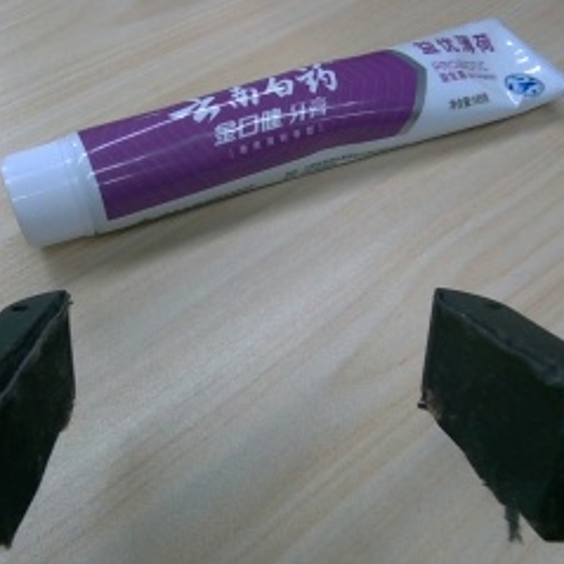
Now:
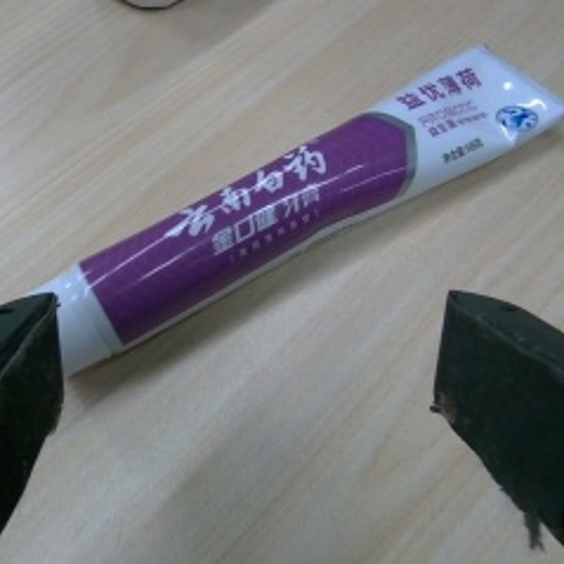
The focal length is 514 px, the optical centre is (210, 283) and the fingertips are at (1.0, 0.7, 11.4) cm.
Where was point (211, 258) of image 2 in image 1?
[211, 148]
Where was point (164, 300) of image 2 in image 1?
[159, 182]
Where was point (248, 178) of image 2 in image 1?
[260, 82]
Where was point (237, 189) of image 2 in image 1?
[247, 89]
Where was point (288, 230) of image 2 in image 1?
[290, 138]
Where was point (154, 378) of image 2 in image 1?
[133, 266]
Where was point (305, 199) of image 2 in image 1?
[312, 111]
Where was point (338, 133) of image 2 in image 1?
[354, 60]
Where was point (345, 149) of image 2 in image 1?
[358, 75]
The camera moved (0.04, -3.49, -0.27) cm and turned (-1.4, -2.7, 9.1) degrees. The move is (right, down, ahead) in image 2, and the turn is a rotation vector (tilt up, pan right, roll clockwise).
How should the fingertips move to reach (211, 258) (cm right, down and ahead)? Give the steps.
Match in image 1: (211, 148)
Lens distortion: small
With the camera's turn undone = (211, 148) rotated by (1.4, 2.7, -9.1) degrees = (213, 134)
Shift in y = 134 - 258 = -124 px
Pixels from centre = 134 - 283 = -149 px
Depth = (focal length * move down - pixels from centre * move ahead) / shift = (514 * (-3.49) - (-149) * (-0.27)) / (-124) = (-1793.86 - 40.23) / (-124) = -1834.09 / (-124) = 14.8 cm
Right of the camera = (x - centre x) * depth / focal length = (211 - 210) * 14.8 / 514 = 0.0 cm
Down from the camera = (y - centre y) * depth / focal length = (258 - 283) * 14.8 / 514 = -0.7 cm
From the fingertips = (right, down, depth) - fingertips = (0.0, -0.7, 14.8) - (1.0, 0.7, 11.4) = (-1.0, -1.4, 3.4) cm
Would the fingertips close on that exact spot? no
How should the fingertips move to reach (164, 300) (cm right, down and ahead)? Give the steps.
Match in image 1: (159, 182)
Lens distortion: small
With the camera's turn undone = (159, 182) rotated by (1.4, 2.7, -9.1) degrees = (167, 177)
Shift in y = 177 - 300 = -123 px
Pixels from centre = 177 - 283 = -106 px
Depth = (focal length * move down - pixels from centre * move ahead) / shift = (514 * (-3.49) - (-106) * (-0.27)) / (-123) = (-1793.86 - 28.62) / (-123) = -1822.48 / (-123) = 14.8 cm
Right of the camera = (x - centre x) * depth / focal length = (164 - 210) * 14.8 / 514 = -1.3 cm
Down from the camera = (y - centre y) * depth / focal length = (300 - 283) * 14.8 / 514 = 0.5 cm
From the fingertips = (right, down, depth) - fingertips = (-1.3, 0.5, 14.8) - (1.0, 0.7, 11.4) = (-2.3, -0.2, 3.4) cm
Would the fingertips close on that exact spot? no
